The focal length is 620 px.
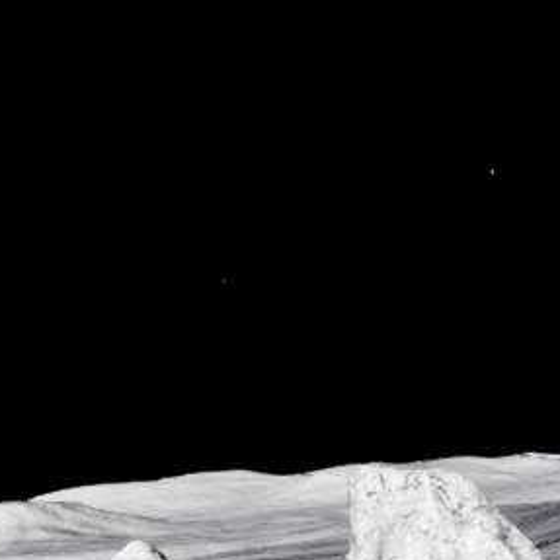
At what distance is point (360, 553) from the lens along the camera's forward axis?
800 inches

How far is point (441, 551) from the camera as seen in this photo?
1727 cm

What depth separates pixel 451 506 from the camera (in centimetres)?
1893

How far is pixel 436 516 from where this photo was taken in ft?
59.1

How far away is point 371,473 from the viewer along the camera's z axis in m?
22.0

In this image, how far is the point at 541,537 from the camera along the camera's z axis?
3953 centimetres

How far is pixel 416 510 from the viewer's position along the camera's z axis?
18548mm
